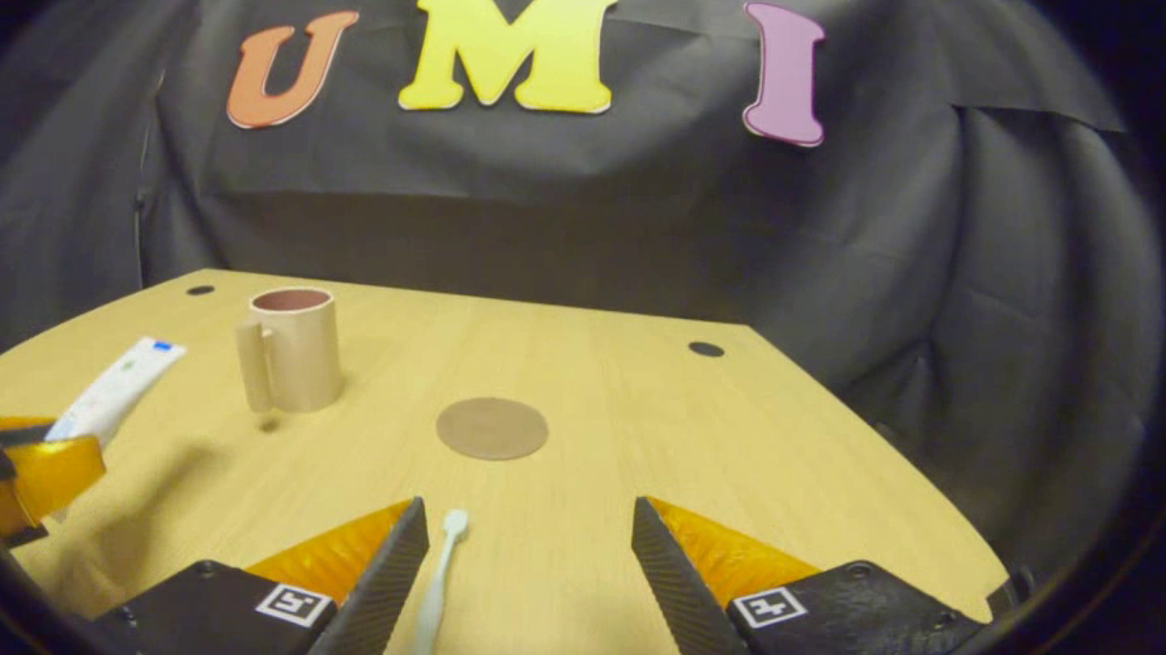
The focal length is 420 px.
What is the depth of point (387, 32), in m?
0.567
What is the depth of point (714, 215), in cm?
60.2
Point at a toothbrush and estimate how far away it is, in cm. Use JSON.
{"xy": [425, 624], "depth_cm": 14.7}
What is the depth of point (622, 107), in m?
0.562
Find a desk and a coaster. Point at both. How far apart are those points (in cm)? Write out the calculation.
Desk: pixel (612, 467), depth: about 29.8 cm
Coaster: pixel (492, 428), depth: about 33.8 cm
Offset across the image: about 9.8 cm
Depth offset = 33.8 - 29.8 = 4.0 cm
Distance = sqrt(offset across the image^2 + depth offset^2) = sqrt(9.8^2 + 4.0^2) = 10.6 cm
